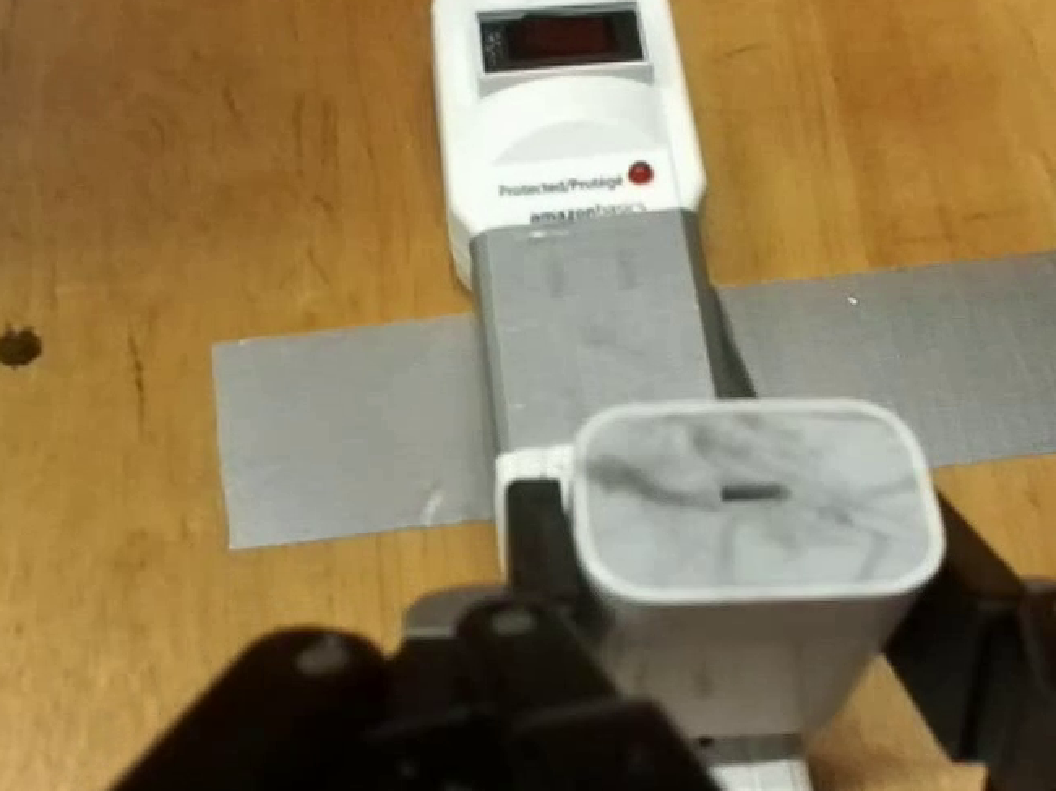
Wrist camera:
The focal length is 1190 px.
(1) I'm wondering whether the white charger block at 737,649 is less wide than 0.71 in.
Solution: no
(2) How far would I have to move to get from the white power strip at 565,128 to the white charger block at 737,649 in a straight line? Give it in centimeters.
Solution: 12.6 cm
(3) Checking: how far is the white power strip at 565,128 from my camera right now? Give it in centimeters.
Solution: 23.2 cm
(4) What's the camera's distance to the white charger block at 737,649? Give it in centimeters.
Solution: 14.6 cm
